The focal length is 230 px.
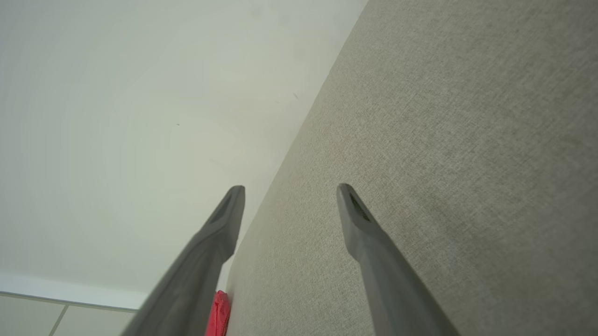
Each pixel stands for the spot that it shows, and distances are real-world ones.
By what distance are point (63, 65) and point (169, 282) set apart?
73.8cm

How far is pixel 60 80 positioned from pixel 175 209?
0.47 metres

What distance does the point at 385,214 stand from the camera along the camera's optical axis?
16.6 centimetres

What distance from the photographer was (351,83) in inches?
10.68

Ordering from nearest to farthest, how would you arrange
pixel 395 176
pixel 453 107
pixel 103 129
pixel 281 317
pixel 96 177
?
pixel 453 107, pixel 395 176, pixel 281 317, pixel 103 129, pixel 96 177

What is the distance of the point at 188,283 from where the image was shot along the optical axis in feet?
0.21

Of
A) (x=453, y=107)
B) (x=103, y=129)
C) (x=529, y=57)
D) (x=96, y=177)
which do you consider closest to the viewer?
(x=529, y=57)

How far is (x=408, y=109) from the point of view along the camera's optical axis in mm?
170

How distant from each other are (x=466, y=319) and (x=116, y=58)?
2.403ft

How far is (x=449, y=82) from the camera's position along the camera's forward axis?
0.474 feet

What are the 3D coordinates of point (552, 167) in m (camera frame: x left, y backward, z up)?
(-0.108, -0.092, 0.008)

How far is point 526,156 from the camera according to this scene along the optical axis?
10.1cm

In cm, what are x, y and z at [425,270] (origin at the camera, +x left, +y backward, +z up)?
(-7.3, -13.2, -5.0)

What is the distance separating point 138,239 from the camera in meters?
0.89

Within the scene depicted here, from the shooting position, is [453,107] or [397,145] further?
[397,145]

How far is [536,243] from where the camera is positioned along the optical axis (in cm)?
9.3

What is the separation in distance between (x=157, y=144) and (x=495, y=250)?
2.452 feet

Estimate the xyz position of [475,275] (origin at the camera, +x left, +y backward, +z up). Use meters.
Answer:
(-0.087, -0.110, -0.045)

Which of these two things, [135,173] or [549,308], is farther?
[135,173]

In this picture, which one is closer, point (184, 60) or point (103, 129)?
point (184, 60)

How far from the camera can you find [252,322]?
0.35m

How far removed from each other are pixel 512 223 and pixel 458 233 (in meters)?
0.03

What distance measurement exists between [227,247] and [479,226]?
0.12 m
